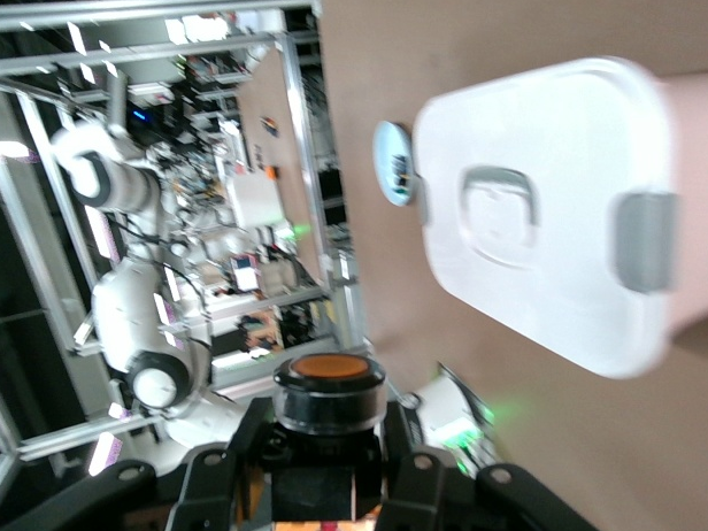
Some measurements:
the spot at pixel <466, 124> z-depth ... 44.4 cm
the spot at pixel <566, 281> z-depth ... 36.9 cm
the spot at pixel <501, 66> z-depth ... 59.7 cm
